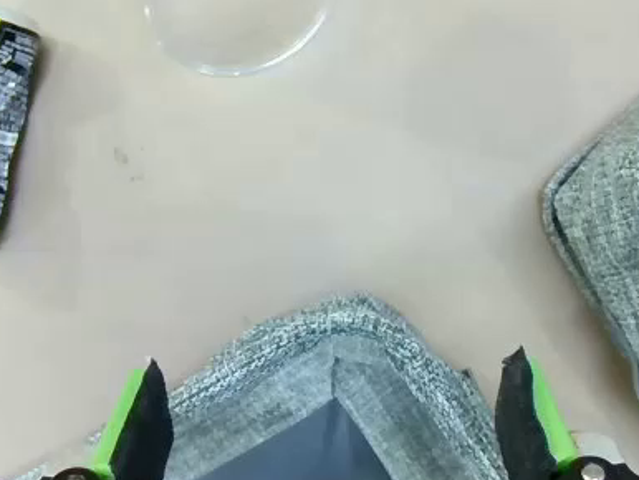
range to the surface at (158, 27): 26.1 centimeters
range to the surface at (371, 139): 24.4 centimeters
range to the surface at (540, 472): 10.4 centimeters
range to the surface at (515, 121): 23.7 centimeters
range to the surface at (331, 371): 22.4 centimeters
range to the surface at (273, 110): 25.0 centimeters
